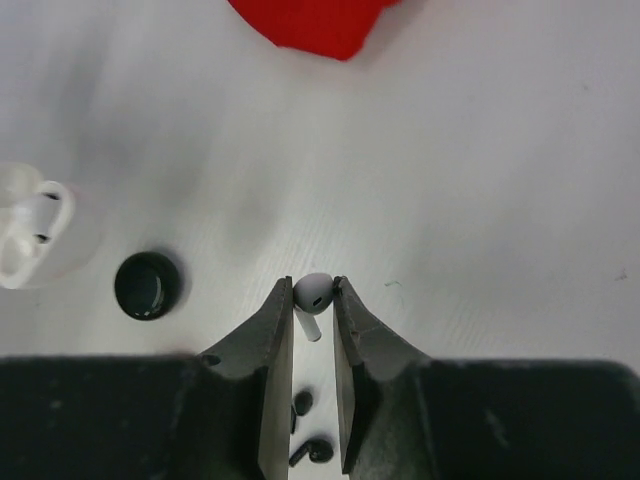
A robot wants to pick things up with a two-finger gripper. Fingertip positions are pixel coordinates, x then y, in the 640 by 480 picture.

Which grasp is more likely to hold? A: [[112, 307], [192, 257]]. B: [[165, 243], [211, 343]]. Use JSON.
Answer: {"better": "A", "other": "slips"}

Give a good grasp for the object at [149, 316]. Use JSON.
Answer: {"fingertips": [[147, 236], [158, 334]]}

